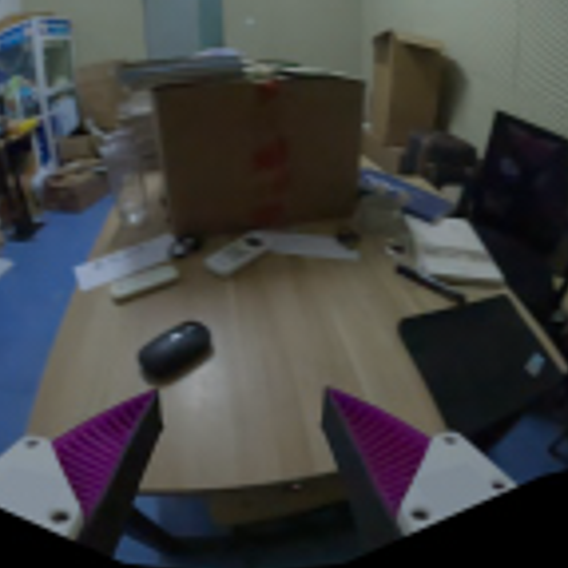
Query: how far away is the black computer mouse at (172, 347) from the camera in this shot
(Unit: centimetres) Tell me briefly.
Result: Estimated at 41.2 centimetres.
Query: Could you check if the spot at pixel (438, 347) is closer to the camera than 35 centimetres? Yes or no?
Result: No.
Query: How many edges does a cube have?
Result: A cube has 12 edges.
Query: I'd like the distance from the camera to the spot at pixel (375, 184). (Unit: centimetres) Tell me briefly.
Result: Maybe 85.8 centimetres.
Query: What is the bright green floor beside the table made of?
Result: The floor isn't green; it's blue, and its material isn't clear from the photo.
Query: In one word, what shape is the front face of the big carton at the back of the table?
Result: Rectangular
Query: Camera-to-large cardboard box at (256, 148) range (centimetres)? Tell me briefly.
Result: Approximately 60.3 centimetres.
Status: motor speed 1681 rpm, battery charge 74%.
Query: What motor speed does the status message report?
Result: 1681 rpm
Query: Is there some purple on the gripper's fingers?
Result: Yes, the inner sides of the gripper's fingers are purple.
